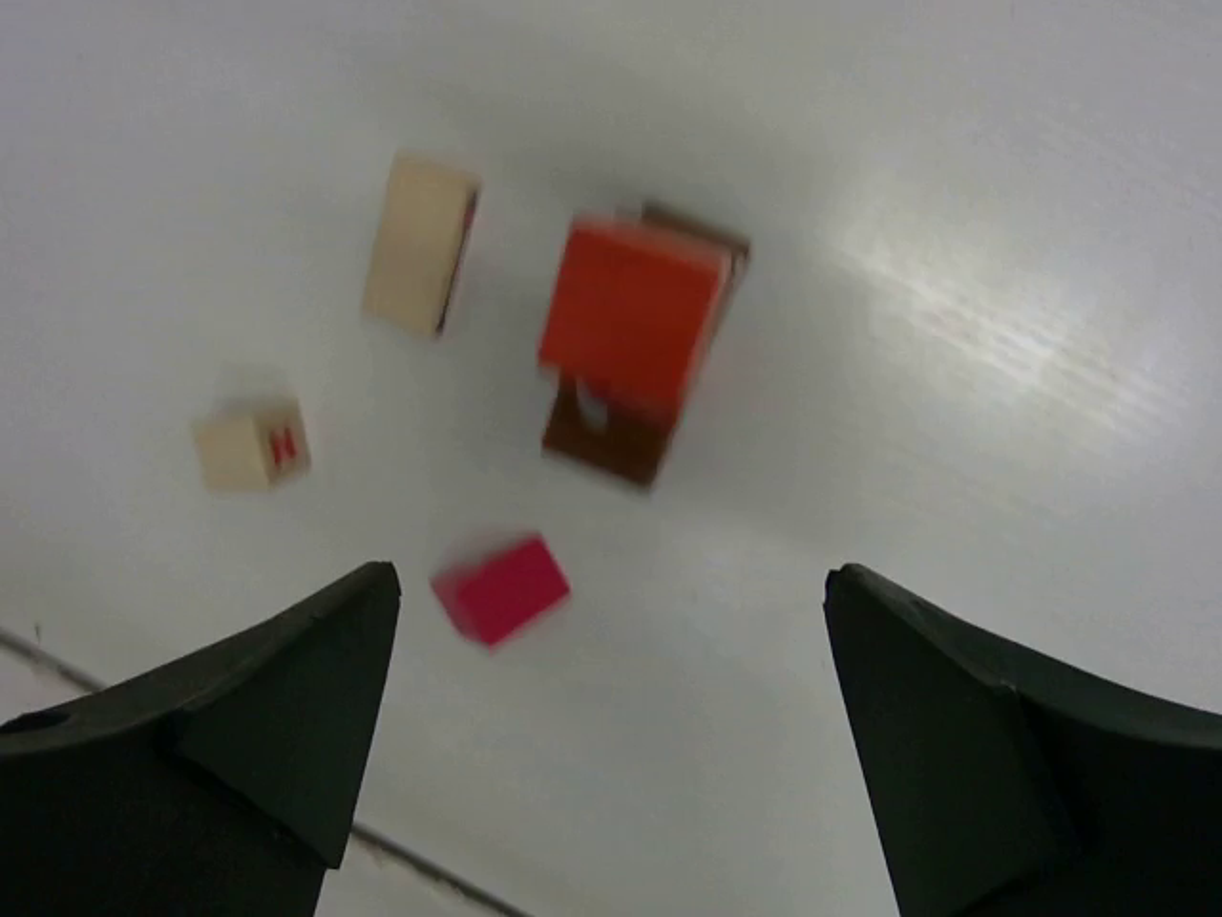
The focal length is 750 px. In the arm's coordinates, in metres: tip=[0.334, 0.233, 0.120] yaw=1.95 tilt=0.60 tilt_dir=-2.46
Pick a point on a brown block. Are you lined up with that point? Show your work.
Brown block: at (625, 444)
Where the gripper would land if lowered straight down: (689, 419)
Error right in the image ≈ -0.004 m
Error up in the image ≈ 0.018 m (as if seen from straight overhead; perspective puts the point's pixel below the landing spot)
Image right, in the arm's axes = (cos(yaw), sin(yaw)) = (cos(1.95), sin(1.95)) = (-0.370, 0.929)
Image up, in the arm's axes = (-sin(yaw), cos(yaw)) = (-0.929, -0.370)
Move = error right × image right + error up × image up = -0.004 × (-0.370, 0.929) + 0.018 × (-0.929, -0.370) = (-0.015, -0.010) m
Target = tip + move = (0.334, 0.233) + (-0.015, -0.010) = (0.319, 0.223) m
Length of the move = √((-0.015)² + (-0.010)²) = 0.018 m
Lined up (within 0.02 m)? 0.018 < 0.02, so yes
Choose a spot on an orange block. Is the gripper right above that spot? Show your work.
Orange block: at (638, 287)
Where the gripper would land if lowered straight down: (689, 419)
Error right in the image ≈ 0.006 m (as if seen from straight overhead; perspective puts the point's pixel left of the landing spot)
Error up in the image ≈ 0.056 m
Image right, in the arm's axes = (cos(yaw), sin(yaw)) = (cos(1.95), sin(1.95)) = (-0.370, 0.929)
Image up, in the arm's axes = (-sin(yaw), cos(yaw)) = (-0.929, -0.370)
Move = error right × image right + error up × image up = 0.006 × (-0.370, 0.929) + 0.056 × (-0.929, -0.370) = (-0.054, -0.015) m
Target = tip + move = (0.334, 0.233) + (-0.054, -0.015) = (0.280, 0.218) m
Length of the move = √((-0.054)² + (-0.015)²) = 0.056 m
Lined up (within 0.02 m)? 0.056 ≥ 0.02, so no
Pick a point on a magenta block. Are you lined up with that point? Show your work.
Magenta block: at (493, 597)
Where the gripper would land if lowered straight down: (689, 419)
Error right in the image ≈ -0.073 m
Error up in the image ≈ -0.069 m
Image right, in the arm's axes = (cos(yaw), sin(yaw)) = (cos(1.95), sin(1.95)) = (-0.370, 0.929)
Image up, in the arm's axes = (-sin(yaw), cos(yaw)) = (-0.929, -0.370)
Move = error right × image right + error up × image up = -0.073 × (-0.370, 0.929) + (-0.069) × (-0.929, -0.370) = (0.091, -0.042) m
Target = tip + move = (0.334, 0.233) + (0.091, -0.042) = (0.425, 0.191) m
Length of the move = √(0.091² + (-0.042)²) = 0.100 m
Lined up (within 0.02 m)? 0.100 ≥ 0.02, so no
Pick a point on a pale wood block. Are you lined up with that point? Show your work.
Pale wood block: at (430, 199)
Where the gripper would land if lowered straight down: (689, 419)
Error right in the image ≈ -0.091 m
Error up in the image ≈ 0.078 m
Image right, in the arm's axes = (cos(yaw), sin(yaw)) = (cos(1.95), sin(1.95)) = (-0.370, 0.929)
Image up, in the arm's axes = (-sin(yaw), cos(yaw)) = (-0.929, -0.370)
Move = error right × image right + error up × image up = -0.091 × (-0.370, 0.929) + 0.078 × (-0.929, -0.370) = (-0.039, -0.113) m
Target = tip + move = (0.334, 0.233) + (-0.039, -0.113) = (0.295, 0.120) m
Length of the move = √((-0.039)² + (-0.113)²) = 0.120 m
Lined up (within 0.02 m)? 0.120 ≥ 0.02, so no
